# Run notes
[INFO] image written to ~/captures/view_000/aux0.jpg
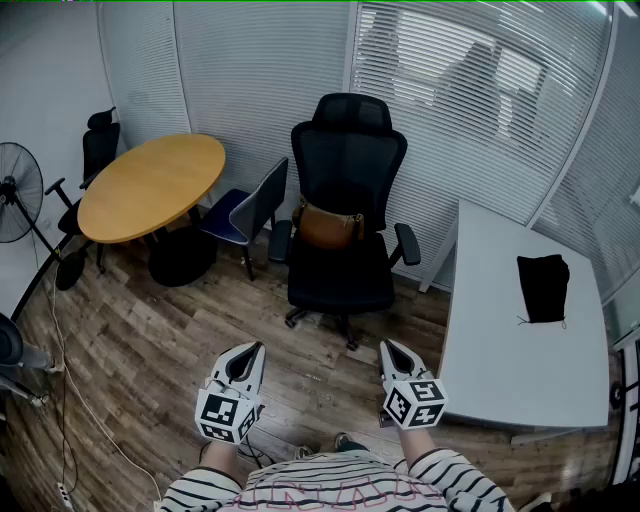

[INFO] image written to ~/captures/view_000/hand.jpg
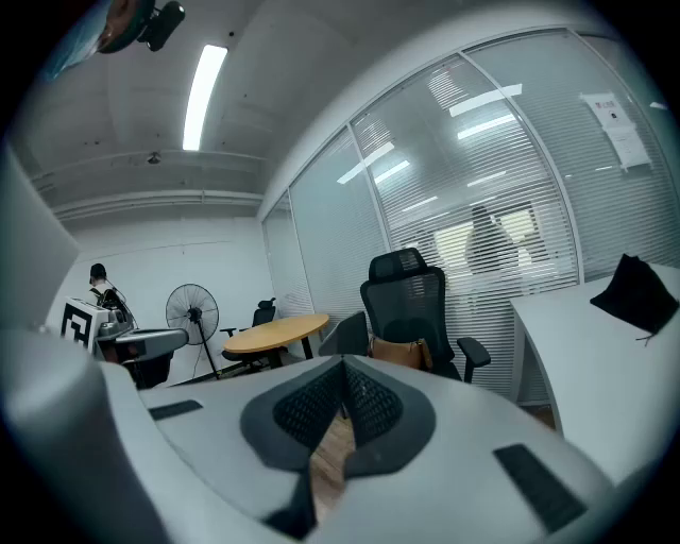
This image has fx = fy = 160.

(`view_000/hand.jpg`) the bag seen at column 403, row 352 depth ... 0.77 meters
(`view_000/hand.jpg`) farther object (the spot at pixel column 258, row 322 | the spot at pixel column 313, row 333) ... the spot at pixel column 258, row 322
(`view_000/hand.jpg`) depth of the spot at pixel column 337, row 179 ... 1.35 meters
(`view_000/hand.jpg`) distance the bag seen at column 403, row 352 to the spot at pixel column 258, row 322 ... 2.10 meters
